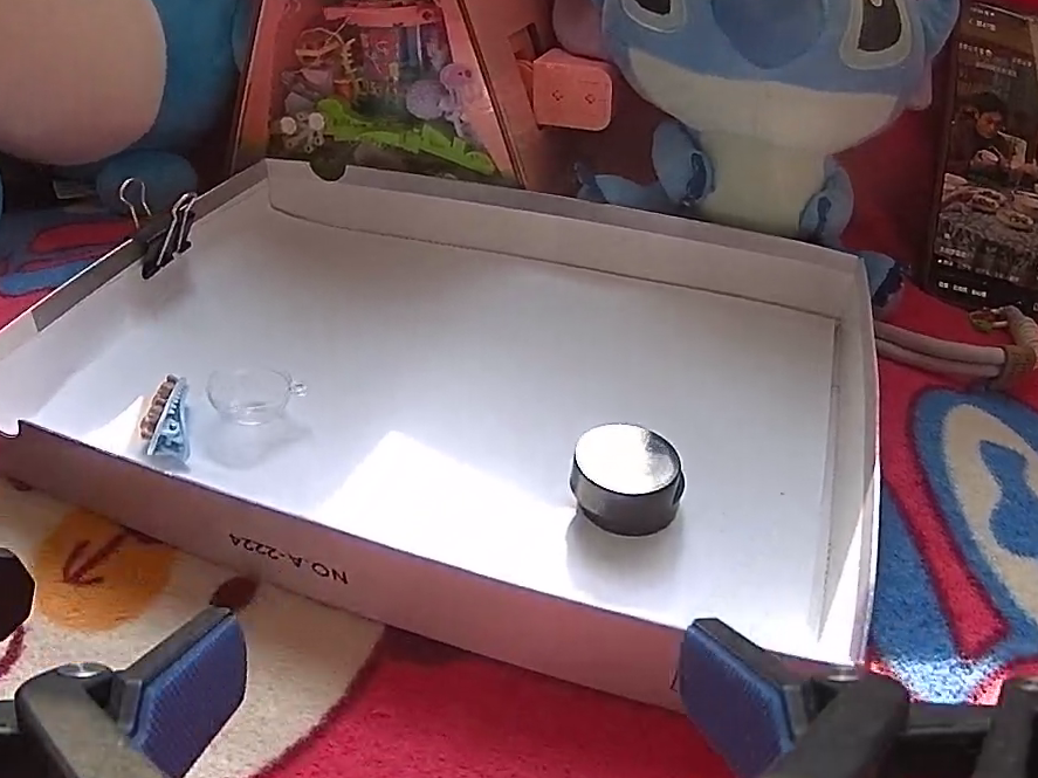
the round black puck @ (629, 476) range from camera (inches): 10.2
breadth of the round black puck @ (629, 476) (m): 0.035
